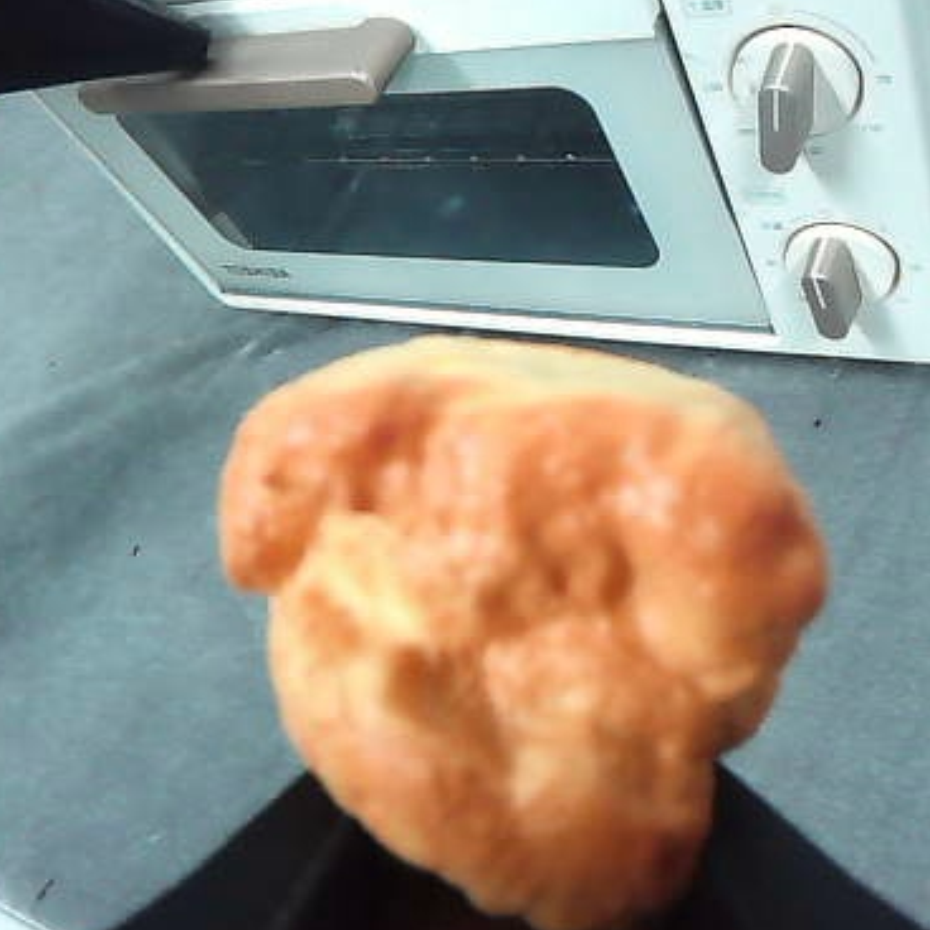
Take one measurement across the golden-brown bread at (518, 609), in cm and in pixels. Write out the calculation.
Actual size ≈ 4.7 cm
Edges: (225, 467), (757, 725)
Apparent size = sqrt((757 - 225)^2 + (725 - 467)^2) = 591 px
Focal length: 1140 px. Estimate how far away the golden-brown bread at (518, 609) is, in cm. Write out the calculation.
Depth = focal length * actual size / apparent size = 1140 * 4.7 / 591 = 9.1 cm
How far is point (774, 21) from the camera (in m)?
0.30
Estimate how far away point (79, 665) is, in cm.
51.7
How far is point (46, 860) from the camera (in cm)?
46.2
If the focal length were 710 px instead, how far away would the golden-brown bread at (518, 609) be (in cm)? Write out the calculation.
Depth = focal length * actual size / apparent size = 710 * 4.7 / 591 = 5.6 cm
